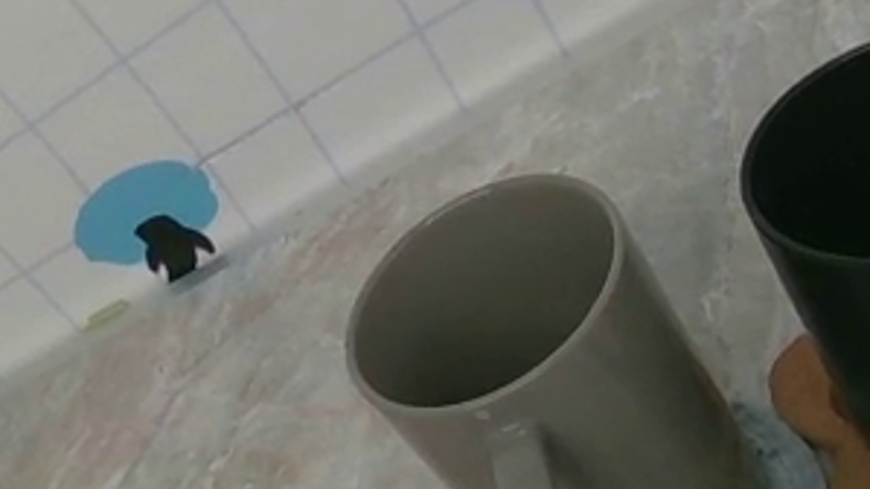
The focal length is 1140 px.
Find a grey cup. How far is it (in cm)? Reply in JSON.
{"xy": [560, 374], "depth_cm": 26.2}
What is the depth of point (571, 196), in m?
0.299
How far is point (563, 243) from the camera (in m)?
0.309
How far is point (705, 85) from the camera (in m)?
0.490
